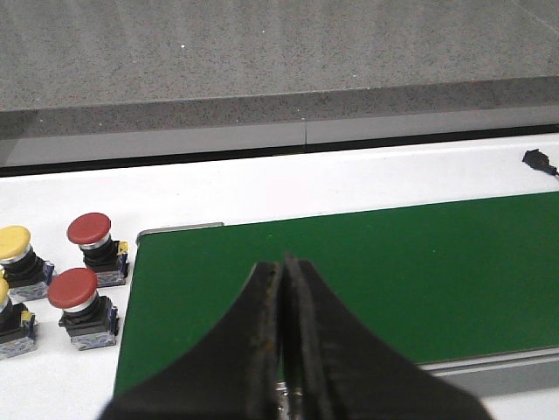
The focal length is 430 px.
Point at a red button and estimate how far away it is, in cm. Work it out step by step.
Position in the image: (90, 227)
Edges: (68, 228), (109, 228)
Span in pixels = 109 − 68 = 41 px
Real span ≈ 3.6 cm
Distance from the camera = focal length × real span / span in pixels = 430 × 3.6 / 41 = 37.8 cm
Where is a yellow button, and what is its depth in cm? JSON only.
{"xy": [14, 236], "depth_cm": 38.5}
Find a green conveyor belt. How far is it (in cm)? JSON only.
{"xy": [451, 280], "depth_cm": 34.4}
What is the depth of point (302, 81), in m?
0.54
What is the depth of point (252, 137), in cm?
56.8
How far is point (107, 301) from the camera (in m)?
0.38
